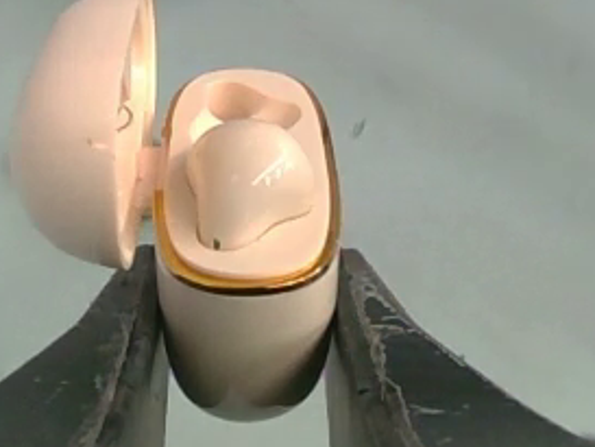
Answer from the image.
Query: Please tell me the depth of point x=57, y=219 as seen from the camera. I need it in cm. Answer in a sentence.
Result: Its depth is about 10.6 cm.
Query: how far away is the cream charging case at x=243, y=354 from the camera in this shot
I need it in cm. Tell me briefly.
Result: Looks like 11.2 cm.
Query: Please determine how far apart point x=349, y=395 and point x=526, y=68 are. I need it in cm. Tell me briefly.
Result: Around 47.3 cm.
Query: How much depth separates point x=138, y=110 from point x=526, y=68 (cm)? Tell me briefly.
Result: By about 43.3 cm.
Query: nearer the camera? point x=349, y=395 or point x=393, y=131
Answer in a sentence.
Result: It's point x=349, y=395.
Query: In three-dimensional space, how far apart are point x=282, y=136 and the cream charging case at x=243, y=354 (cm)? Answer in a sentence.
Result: I get 2.6 cm.
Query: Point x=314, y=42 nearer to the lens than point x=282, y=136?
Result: No
